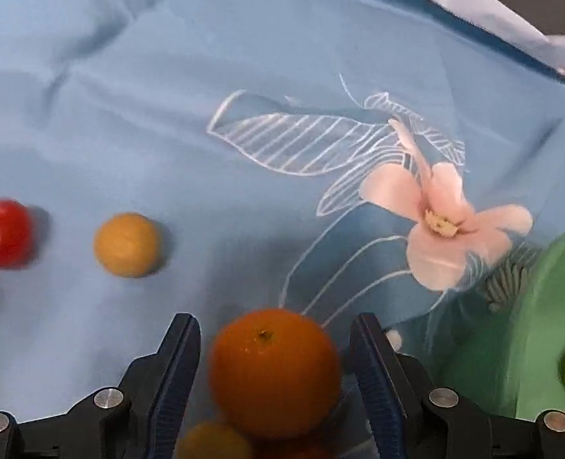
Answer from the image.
what is distance of point (123, 225) to the camera
(Unit: cm) 14.4 centimeters
What is the distance between the camera and point (252, 316)? (Unit: cm) 12.9 centimeters
camera to point (308, 436) distance pls
(Unit: cm) 12.0 centimeters
Along the viewing direction, how far away is point (306, 198)? (Unit: cm) 18.8 centimeters
